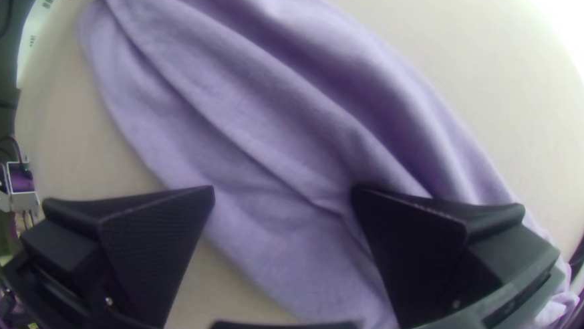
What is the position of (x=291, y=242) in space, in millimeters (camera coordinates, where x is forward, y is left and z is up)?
(106, 0, -38)

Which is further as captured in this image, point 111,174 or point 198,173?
point 111,174

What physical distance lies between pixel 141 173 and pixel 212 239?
0.208ft

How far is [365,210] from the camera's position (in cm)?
9.2

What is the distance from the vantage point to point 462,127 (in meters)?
0.098

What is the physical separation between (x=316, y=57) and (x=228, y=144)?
0.054 m

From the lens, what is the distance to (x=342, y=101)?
90 millimetres

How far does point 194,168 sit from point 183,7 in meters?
0.084

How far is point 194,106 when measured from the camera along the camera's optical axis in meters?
0.097

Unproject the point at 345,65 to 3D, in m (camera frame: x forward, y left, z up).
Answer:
(0.083, -0.022, 0.038)

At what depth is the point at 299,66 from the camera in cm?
8.9

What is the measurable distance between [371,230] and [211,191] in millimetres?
72

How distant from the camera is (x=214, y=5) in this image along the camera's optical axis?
3.41 inches

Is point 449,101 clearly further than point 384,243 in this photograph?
Yes

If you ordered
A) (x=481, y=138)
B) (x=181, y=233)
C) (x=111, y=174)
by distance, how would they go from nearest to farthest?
(x=181, y=233)
(x=481, y=138)
(x=111, y=174)

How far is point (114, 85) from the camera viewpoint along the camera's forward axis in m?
0.102

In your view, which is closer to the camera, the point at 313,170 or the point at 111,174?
the point at 313,170

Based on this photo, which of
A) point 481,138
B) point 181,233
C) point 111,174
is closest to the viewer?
point 181,233

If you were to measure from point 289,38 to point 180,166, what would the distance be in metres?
0.081

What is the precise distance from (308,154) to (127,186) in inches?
4.90

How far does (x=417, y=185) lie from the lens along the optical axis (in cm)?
9.1

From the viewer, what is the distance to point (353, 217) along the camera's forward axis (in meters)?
0.102

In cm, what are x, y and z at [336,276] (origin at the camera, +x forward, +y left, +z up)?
(10.5, -2.2, -5.7)
